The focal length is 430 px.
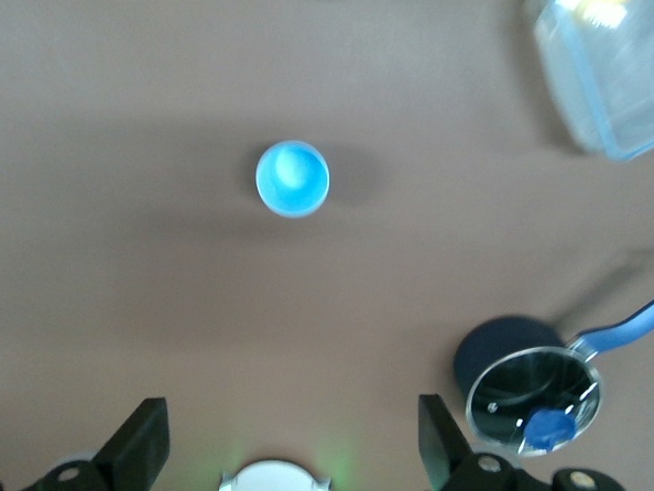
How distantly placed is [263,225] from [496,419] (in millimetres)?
416

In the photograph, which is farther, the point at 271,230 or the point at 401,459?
the point at 401,459

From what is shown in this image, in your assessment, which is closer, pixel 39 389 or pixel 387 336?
pixel 387 336

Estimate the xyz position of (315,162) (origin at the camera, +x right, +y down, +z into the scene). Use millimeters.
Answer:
(-14, -97, 498)

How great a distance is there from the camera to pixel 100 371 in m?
0.638

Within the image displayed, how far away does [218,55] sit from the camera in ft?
1.562

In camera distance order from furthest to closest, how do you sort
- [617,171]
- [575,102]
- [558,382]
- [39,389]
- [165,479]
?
[165,479] > [39,389] > [558,382] > [617,171] > [575,102]

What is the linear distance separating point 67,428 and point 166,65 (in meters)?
0.593

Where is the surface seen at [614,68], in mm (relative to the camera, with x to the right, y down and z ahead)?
(295, -181, 435)

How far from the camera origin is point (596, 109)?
426mm

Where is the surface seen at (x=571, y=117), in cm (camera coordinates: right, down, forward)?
(26.4, -13.8, 45.8)

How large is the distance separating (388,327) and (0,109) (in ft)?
1.839

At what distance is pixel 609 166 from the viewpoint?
0.517m

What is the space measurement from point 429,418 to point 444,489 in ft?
0.121

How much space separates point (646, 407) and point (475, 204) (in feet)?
1.445

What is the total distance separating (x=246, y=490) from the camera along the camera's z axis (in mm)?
658

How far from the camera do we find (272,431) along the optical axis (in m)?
0.679

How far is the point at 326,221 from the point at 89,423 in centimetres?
51.2

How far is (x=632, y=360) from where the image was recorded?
0.618m

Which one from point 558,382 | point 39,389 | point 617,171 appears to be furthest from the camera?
point 39,389

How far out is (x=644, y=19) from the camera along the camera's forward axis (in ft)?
1.375

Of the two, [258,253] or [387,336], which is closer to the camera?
[258,253]

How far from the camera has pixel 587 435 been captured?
26.45 inches
